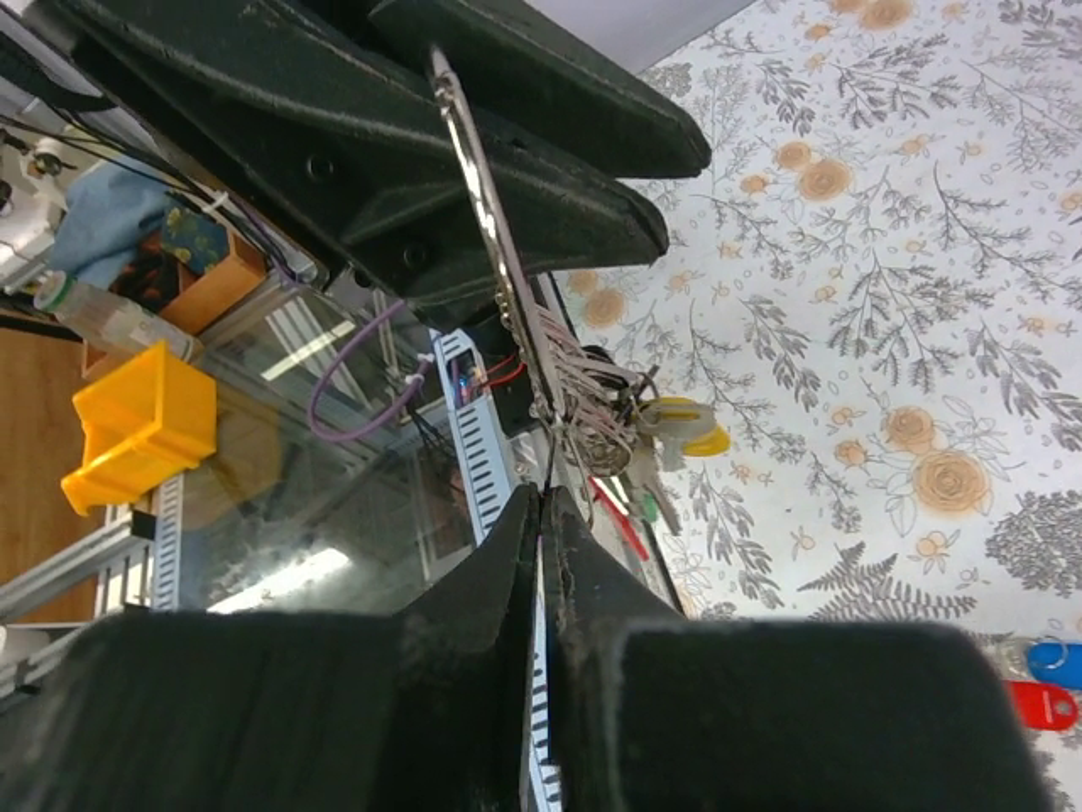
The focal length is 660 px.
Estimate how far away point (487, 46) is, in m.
0.133
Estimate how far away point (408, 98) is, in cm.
12.1
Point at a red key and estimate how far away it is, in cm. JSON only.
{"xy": [1045, 706], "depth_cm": 32.5}
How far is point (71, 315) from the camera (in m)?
0.693
